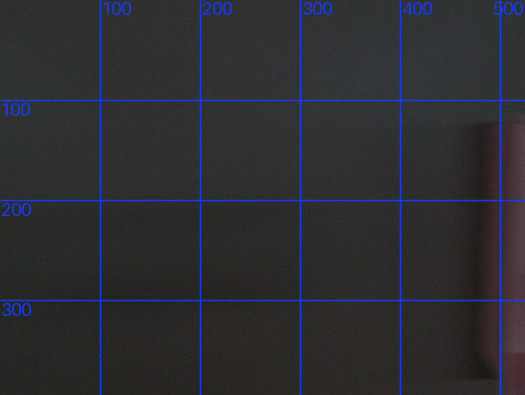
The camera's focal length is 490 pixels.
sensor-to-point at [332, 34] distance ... 582 millimeters
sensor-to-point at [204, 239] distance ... 629 millimeters
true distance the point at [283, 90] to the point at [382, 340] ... 343 millimeters
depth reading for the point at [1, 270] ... 660 millimeters
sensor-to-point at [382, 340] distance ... 626 millimeters
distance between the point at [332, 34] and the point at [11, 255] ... 495 millimeters
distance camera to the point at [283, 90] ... 596 millimeters
